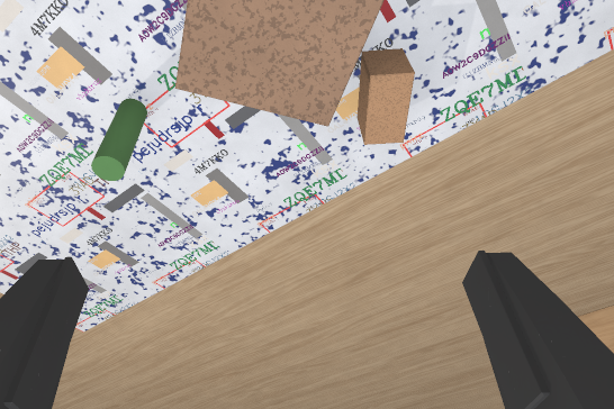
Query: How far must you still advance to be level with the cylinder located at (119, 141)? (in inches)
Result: 8 in
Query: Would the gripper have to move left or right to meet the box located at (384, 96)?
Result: right
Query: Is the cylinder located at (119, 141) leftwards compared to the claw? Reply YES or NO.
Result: YES
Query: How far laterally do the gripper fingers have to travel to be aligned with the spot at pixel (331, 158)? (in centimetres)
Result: right 6 cm
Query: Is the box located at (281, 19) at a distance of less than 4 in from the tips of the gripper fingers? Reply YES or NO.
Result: NO
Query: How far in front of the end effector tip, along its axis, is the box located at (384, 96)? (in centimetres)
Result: 22 cm
